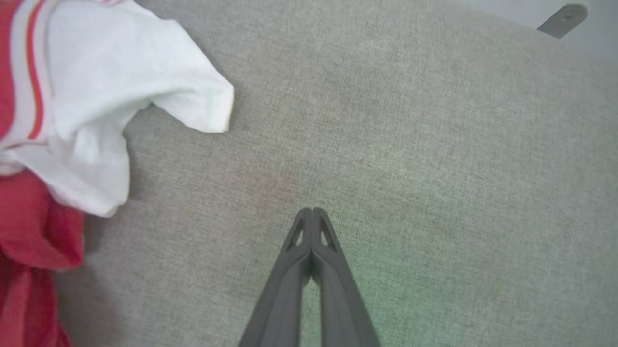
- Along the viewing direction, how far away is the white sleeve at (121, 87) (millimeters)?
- 127 millimeters.
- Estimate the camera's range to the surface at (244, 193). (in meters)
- 0.140 meters.
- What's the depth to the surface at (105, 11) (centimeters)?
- 13.4 centimeters.
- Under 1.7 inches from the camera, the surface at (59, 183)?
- No.
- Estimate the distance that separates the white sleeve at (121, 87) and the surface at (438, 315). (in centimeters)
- 21.8 centimeters.
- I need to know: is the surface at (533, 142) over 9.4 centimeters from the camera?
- Yes.
